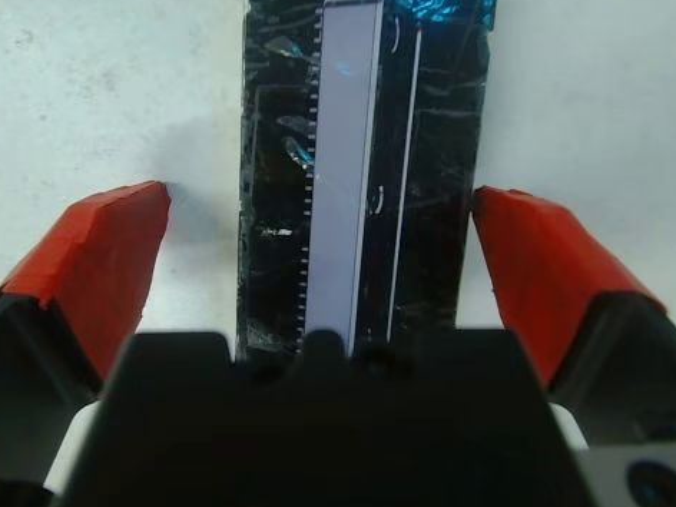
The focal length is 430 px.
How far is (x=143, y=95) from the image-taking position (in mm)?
112

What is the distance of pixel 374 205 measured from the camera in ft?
0.323

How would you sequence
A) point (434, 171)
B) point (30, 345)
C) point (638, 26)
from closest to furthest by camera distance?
point (30, 345)
point (434, 171)
point (638, 26)

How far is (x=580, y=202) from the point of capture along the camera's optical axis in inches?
5.35

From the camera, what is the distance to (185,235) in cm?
12.3

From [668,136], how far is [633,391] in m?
0.101

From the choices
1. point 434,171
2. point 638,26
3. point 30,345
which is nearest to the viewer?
point 30,345

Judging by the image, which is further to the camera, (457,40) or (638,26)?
(638,26)

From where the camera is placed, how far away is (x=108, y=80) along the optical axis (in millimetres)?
109

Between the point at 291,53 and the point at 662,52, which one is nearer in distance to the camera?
the point at 291,53

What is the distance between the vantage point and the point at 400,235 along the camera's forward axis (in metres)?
0.101

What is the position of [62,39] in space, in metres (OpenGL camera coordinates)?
(-0.071, 0.055, -0.105)

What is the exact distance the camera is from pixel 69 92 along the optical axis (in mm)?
109

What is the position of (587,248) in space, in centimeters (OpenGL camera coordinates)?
(4.8, 0.1, -8.4)

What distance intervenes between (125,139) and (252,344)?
0.065 metres

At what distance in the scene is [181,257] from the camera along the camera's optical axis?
0.124 m

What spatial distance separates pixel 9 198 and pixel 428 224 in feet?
0.368

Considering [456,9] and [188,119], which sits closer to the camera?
[456,9]

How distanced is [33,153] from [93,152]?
0.051ft

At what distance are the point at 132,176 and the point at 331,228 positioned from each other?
0.197ft

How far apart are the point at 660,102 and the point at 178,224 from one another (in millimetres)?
148

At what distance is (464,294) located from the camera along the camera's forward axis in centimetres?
13.8

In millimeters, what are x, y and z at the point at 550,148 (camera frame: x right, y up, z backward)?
(63, 32, -130)
